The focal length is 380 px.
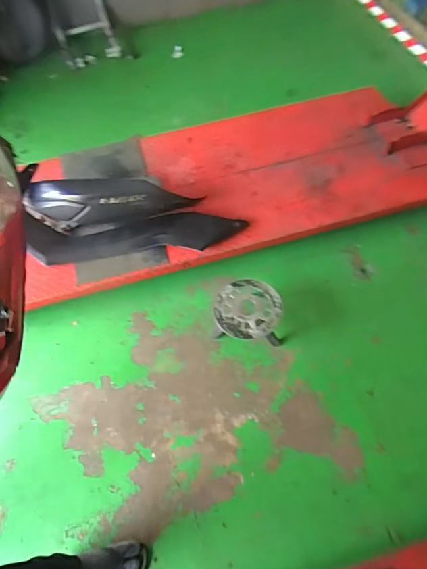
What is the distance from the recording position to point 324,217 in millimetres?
1351

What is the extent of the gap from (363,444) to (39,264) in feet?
3.831

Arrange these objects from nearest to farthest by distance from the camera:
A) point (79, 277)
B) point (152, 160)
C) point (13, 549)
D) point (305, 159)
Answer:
point (13, 549), point (79, 277), point (305, 159), point (152, 160)

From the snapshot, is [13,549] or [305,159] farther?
[305,159]

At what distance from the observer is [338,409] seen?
1.130 meters

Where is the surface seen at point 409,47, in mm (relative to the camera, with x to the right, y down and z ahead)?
(1152, -1395, 2230)

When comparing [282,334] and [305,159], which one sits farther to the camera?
[305,159]

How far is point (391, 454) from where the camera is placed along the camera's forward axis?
1.035 metres

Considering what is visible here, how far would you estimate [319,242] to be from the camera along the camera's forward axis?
58.91 inches

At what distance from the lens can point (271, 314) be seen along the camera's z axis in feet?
3.887

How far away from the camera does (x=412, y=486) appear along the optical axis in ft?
3.227

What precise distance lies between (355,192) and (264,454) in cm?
101.9

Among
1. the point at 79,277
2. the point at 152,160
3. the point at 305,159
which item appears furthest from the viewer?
the point at 152,160

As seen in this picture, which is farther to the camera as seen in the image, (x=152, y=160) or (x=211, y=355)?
(x=152, y=160)

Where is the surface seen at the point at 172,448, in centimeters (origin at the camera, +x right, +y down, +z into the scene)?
(-12.0, 48.3, 111.5)

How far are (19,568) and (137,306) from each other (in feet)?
2.641

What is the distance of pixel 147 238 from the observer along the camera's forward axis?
51.40 inches

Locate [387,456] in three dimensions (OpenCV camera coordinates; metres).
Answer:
(0.476, 0.470, 1.035)

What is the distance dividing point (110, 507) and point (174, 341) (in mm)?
515

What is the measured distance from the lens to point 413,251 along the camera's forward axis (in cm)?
145.9

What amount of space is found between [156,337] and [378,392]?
73.5 centimetres

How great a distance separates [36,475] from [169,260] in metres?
0.764

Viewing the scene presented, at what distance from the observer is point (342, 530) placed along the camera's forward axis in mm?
973
